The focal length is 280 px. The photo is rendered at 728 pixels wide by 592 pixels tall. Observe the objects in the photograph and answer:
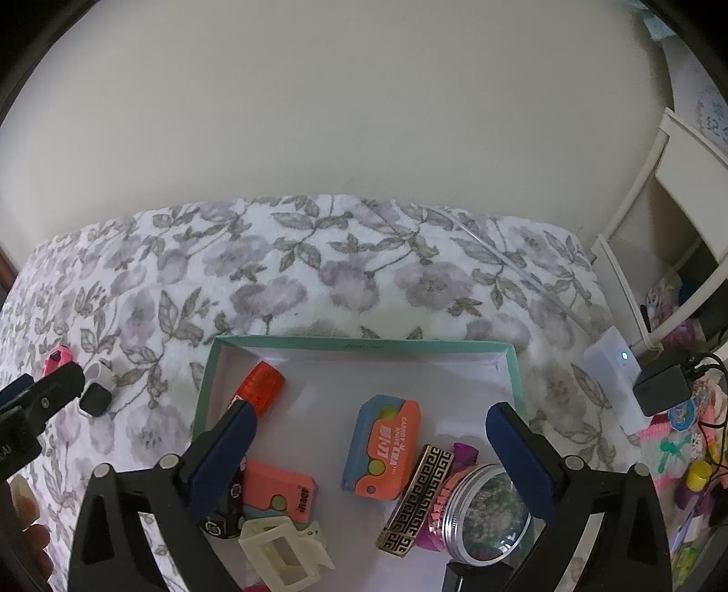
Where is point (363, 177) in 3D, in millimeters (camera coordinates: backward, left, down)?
(-322, 7, -181)

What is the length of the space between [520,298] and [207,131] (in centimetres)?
42.8

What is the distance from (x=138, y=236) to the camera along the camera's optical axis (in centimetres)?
29.2

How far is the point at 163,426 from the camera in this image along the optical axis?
6.97 inches

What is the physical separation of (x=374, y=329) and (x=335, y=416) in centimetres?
8.0

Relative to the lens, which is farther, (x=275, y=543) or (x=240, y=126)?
(x=240, y=126)

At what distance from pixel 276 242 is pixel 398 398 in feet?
0.678

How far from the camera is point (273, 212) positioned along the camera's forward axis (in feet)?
1.009

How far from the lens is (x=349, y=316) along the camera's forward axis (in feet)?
0.786

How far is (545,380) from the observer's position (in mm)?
215

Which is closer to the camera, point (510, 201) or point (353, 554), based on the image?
point (353, 554)

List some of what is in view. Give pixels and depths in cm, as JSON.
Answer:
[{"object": "fluffy white floral blanket", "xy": [319, 273], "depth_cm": 26.1}]

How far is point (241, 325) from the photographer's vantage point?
0.753 ft

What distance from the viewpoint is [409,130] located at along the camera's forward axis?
26.9cm

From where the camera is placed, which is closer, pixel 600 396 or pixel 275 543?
pixel 275 543

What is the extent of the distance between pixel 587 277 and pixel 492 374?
230mm

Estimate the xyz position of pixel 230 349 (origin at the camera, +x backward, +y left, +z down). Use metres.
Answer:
(-0.201, 0.109, 0.022)

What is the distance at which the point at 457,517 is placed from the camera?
0.119m
